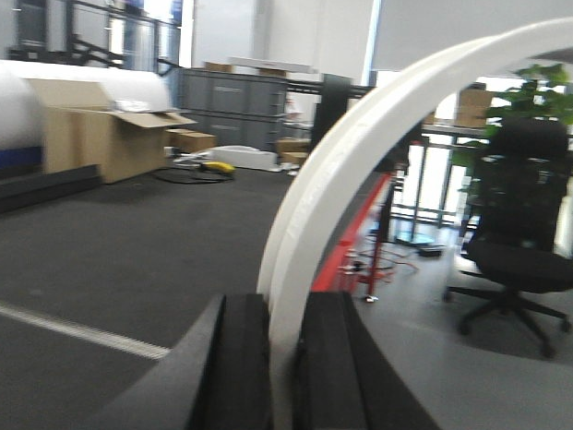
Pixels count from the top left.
> Please tell me the depth of point (260,201) as seen from the camera. Roughly is fine.
1486 mm
> How far from the camera would you say point (390,130) is? Roughly is fine.
102 mm
> Out of point (94,109) and point (315,254), which is closer in?
Point (315,254)
> Point (113,390) is how far from point (129,234)? Roughly is fine.
671 mm
